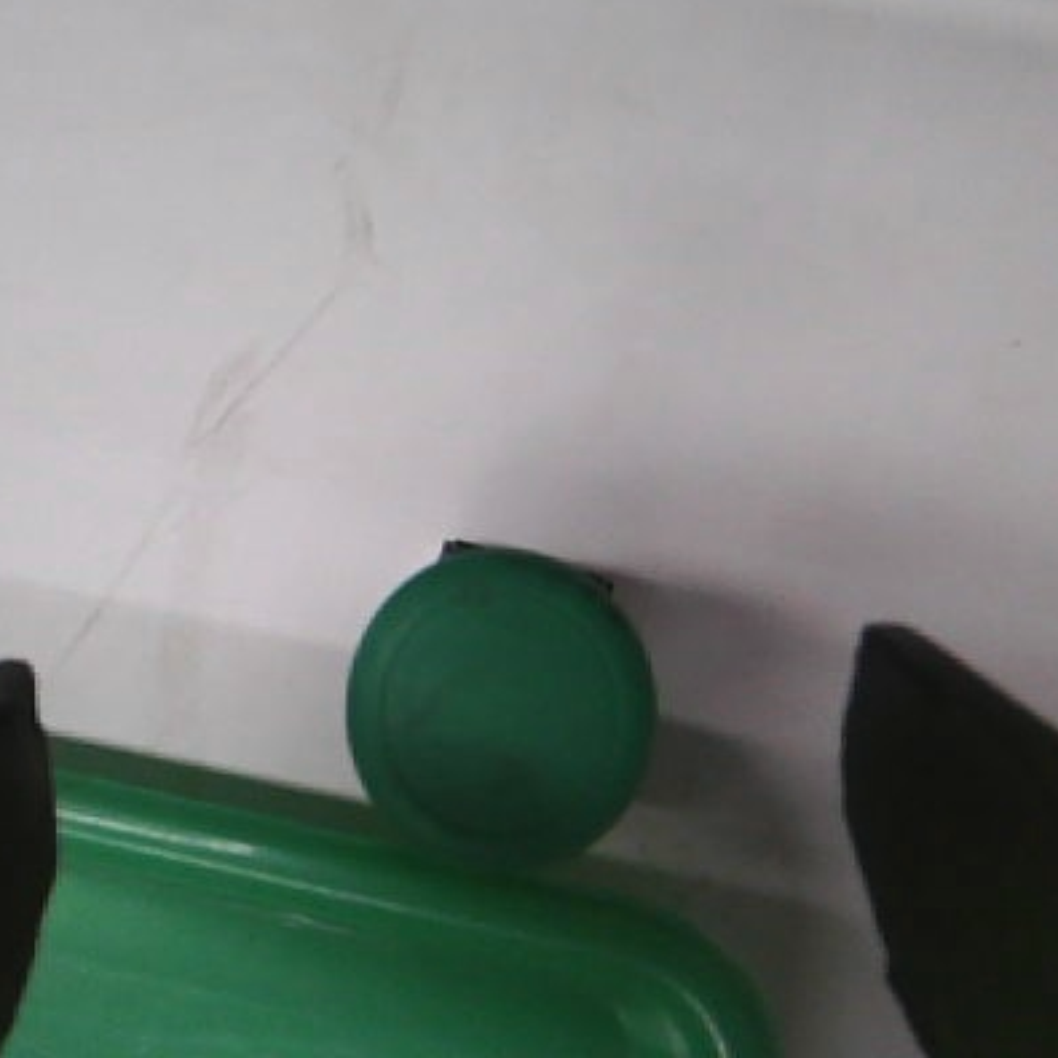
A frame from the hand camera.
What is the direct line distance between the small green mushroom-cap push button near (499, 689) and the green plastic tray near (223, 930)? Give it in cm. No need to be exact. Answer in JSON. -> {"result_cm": 10}
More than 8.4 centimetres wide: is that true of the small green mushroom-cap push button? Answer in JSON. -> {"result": false}
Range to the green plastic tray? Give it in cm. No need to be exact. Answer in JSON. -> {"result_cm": 23}
